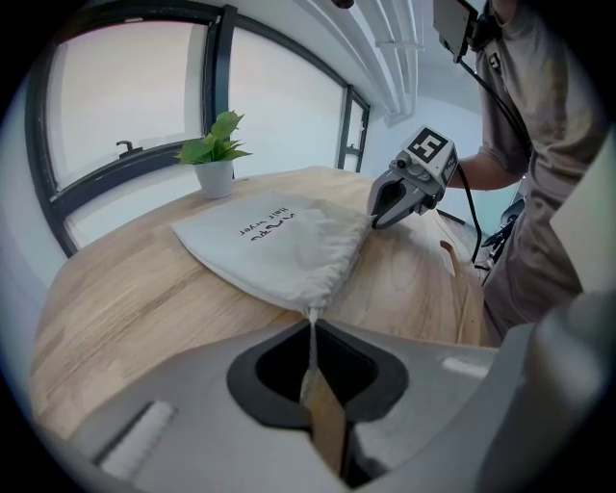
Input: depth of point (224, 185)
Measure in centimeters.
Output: 34.0 cm.
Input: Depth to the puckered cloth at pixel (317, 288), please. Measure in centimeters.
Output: 13.5 cm.
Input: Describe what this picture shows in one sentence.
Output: A gripper holds the drawstring end of a white cloth bag on a wooden table, while a person guides a second gripper at the bag's other side, near a potted plant and windows.
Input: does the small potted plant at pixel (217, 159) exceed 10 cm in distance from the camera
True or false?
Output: True.
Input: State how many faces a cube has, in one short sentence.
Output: A cube has six faces.
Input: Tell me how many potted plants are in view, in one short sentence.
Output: There is one potted plant in view.
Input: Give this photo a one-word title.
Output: Drawstring
